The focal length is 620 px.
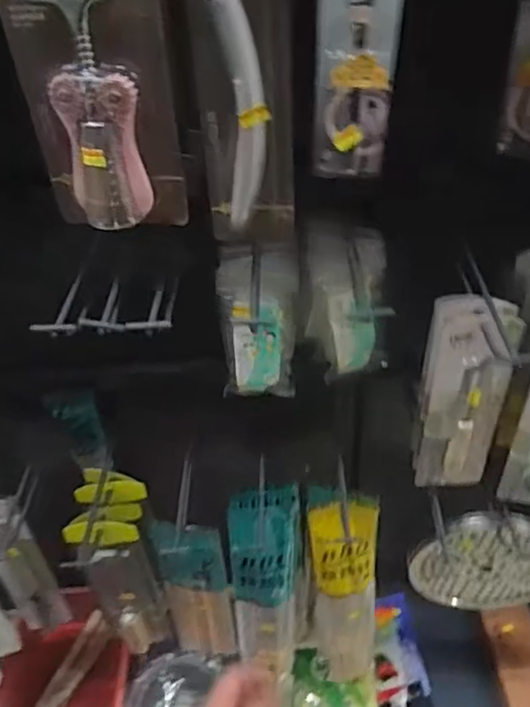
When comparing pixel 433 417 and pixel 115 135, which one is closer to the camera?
pixel 115 135

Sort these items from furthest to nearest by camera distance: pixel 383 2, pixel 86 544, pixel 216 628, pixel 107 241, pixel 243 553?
pixel 216 628 → pixel 243 553 → pixel 86 544 → pixel 107 241 → pixel 383 2

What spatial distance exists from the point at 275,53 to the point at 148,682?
1.241 m

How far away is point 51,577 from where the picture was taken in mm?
1032

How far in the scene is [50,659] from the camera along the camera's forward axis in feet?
4.271

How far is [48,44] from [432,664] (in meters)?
1.577

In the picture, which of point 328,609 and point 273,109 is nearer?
point 273,109

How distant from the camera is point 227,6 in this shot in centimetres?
40.3

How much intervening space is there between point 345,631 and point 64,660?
24.28 inches

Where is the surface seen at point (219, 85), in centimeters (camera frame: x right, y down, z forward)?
(-3.3, -19.5, 44.7)

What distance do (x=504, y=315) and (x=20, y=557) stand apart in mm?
769

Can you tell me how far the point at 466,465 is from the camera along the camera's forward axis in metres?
0.785

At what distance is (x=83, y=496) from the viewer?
2.815 feet

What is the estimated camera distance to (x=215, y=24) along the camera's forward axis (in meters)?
0.414

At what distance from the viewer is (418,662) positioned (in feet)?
4.285

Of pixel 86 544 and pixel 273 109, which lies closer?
pixel 273 109

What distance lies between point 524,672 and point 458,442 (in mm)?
754

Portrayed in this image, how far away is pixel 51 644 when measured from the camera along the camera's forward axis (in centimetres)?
130.9

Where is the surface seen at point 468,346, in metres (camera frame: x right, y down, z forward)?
(0.219, -0.008, 0.665)

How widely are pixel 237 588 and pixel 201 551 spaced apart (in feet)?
0.376

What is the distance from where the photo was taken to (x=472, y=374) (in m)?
0.680

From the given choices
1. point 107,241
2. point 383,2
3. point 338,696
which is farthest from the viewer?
point 338,696

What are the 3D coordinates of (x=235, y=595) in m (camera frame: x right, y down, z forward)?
(-0.043, 0.353, 0.932)
